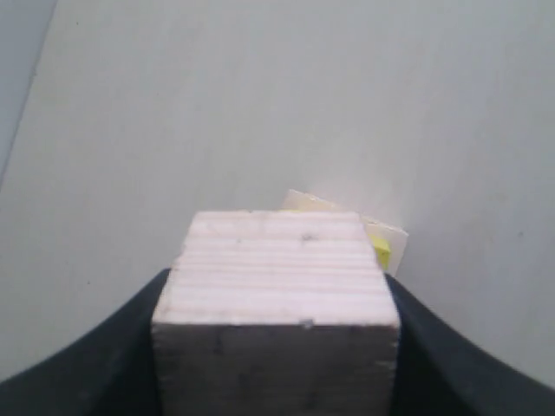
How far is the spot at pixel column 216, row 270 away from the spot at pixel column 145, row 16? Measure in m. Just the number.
0.367
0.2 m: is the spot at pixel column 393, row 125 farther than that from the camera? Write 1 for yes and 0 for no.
1
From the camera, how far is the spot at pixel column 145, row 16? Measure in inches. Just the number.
15.7
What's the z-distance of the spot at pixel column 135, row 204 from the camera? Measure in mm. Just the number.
390
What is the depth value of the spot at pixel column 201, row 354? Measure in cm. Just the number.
8.2
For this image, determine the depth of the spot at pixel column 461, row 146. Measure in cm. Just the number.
32.7
